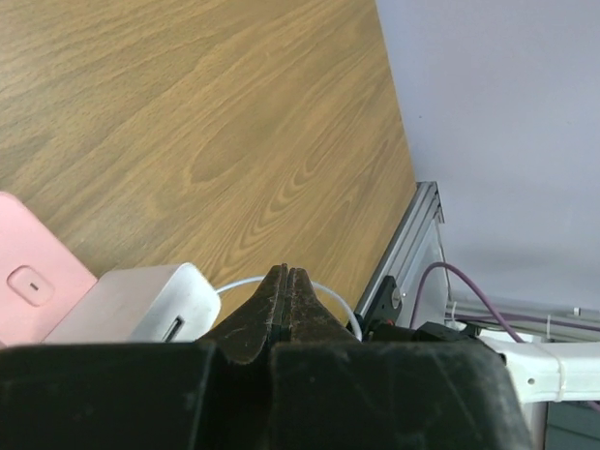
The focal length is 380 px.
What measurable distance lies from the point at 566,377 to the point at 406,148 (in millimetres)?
355

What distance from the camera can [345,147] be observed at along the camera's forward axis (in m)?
0.427

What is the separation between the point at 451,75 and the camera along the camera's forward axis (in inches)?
20.59

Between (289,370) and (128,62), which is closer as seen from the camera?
(289,370)

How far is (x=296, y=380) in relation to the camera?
1.30 inches

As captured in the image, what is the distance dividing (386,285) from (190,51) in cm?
37.9

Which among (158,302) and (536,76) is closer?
(158,302)

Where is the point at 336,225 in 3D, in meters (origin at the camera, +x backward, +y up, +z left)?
(-0.416, -0.001, -0.040)

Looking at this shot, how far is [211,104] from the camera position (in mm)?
270

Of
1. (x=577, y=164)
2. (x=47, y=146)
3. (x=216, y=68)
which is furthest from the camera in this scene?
(x=577, y=164)

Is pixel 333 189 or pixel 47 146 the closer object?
pixel 47 146

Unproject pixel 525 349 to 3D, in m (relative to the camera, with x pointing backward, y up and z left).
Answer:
(-0.406, -0.137, -0.247)

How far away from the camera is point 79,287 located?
176mm

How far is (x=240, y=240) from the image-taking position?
0.982ft

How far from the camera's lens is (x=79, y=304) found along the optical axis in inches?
6.78

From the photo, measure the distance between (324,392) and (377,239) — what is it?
19.05 inches

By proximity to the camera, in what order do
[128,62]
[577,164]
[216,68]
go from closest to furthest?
[128,62], [216,68], [577,164]

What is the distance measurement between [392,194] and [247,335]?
1.584 feet

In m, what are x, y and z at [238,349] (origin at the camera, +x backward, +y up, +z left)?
(-0.071, -0.024, 0.012)

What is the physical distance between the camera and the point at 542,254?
25.21 inches

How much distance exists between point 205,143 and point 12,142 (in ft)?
0.377

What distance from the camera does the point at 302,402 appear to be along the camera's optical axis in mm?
31

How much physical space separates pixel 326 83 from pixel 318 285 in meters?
0.207
